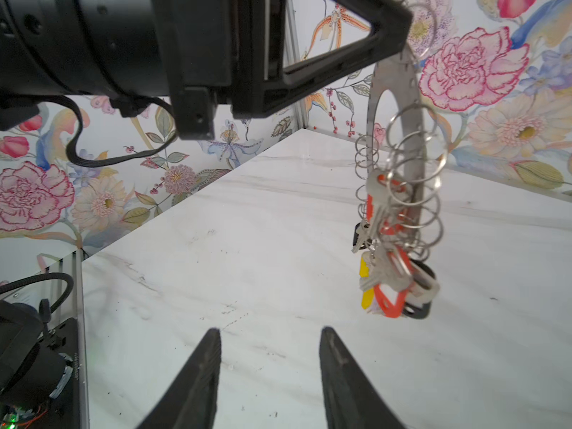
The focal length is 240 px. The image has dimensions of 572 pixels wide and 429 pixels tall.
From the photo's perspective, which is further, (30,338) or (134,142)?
(134,142)

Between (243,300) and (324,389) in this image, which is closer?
(324,389)

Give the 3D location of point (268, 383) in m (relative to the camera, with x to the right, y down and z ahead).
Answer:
(-0.022, 0.188, 0.296)

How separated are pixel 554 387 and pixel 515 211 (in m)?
0.248

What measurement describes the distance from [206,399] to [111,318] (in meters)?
0.437

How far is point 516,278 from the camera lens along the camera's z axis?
1.110ft

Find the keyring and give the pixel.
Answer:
[410,111]

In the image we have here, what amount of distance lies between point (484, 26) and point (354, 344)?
516 mm

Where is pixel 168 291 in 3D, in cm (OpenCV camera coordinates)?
(-21.0, 12.8, 41.7)

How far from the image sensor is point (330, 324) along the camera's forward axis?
1.097 feet

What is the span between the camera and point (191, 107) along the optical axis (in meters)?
0.078

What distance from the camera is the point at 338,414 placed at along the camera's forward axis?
0.264 ft

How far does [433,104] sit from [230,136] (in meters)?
0.517

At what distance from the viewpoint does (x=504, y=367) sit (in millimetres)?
276

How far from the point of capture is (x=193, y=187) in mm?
695

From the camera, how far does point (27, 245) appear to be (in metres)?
0.494

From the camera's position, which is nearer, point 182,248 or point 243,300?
point 243,300

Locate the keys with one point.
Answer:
(385, 273)

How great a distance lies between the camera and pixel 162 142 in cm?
59.3
